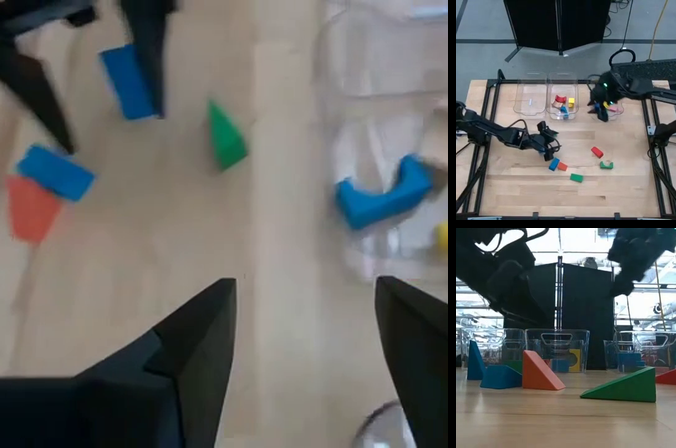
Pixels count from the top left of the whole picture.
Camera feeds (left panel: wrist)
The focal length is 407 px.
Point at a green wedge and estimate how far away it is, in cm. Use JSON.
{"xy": [227, 134], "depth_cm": 32.9}
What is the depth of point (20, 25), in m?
0.242
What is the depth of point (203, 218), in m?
0.334
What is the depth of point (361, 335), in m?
0.285
